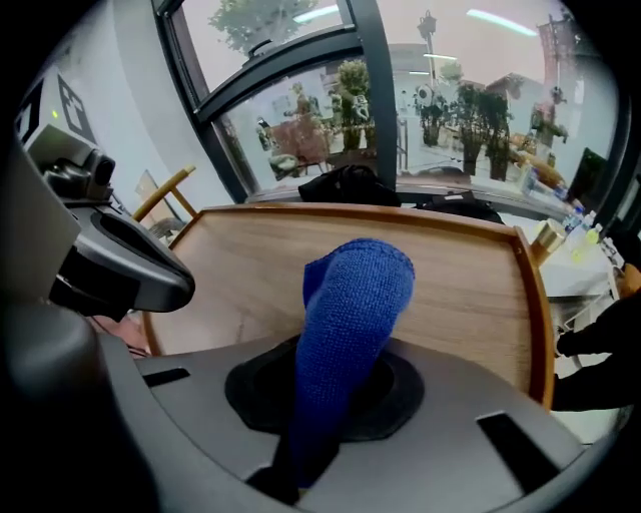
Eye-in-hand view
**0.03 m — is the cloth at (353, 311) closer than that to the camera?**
No.

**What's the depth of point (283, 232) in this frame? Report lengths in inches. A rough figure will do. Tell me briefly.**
From where the picture was taken, point (283, 232) is about 8 in away.

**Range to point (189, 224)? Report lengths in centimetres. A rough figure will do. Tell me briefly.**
Along the camera's viewing axis, point (189, 224) is 33 cm out.

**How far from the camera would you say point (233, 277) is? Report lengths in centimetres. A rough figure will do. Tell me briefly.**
From where the picture was taken, point (233, 277) is about 17 cm away.

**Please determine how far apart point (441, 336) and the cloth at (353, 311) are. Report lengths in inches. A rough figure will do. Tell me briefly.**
The cloth at (353, 311) lies at a distance from point (441, 336) of about 3 in.

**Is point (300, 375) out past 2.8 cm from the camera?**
Yes.

